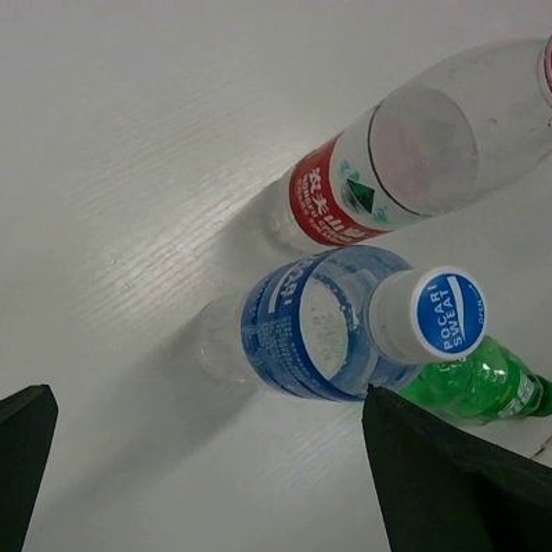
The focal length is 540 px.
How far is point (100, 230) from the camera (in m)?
0.34
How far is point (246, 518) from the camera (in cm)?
35.5
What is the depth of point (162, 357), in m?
0.34
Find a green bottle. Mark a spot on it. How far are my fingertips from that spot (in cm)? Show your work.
Where the fingertips would meet: pixel (203, 400), depth ≈ 14.9 cm
Green bottle: pixel (479, 386), depth ≈ 34.5 cm
Ahead = object depth - fingertip depth = 34.5 - 14.9 = 19.6 cm
Right of the fingertips ≈ 16.8 cm
Down from the fingertips ≈ 1.6 cm
Straight-line distance = √(ahead² + right² + down²) = √(19.6² + 16.8² + 1.6²) = 25.9 cm
